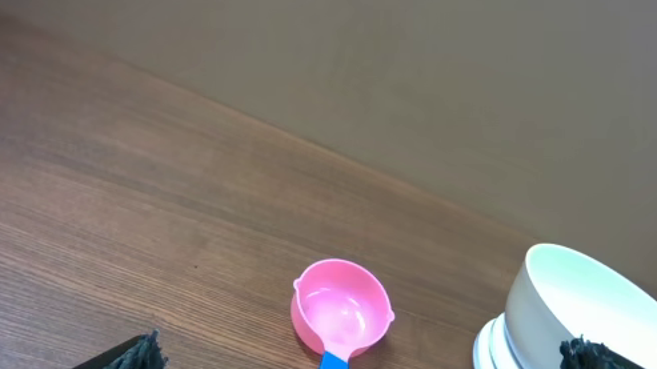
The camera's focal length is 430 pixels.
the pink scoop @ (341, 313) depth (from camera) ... 342 millimetres.
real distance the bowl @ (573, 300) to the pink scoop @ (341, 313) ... 222 millimetres.
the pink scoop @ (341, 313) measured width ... 72 millimetres.
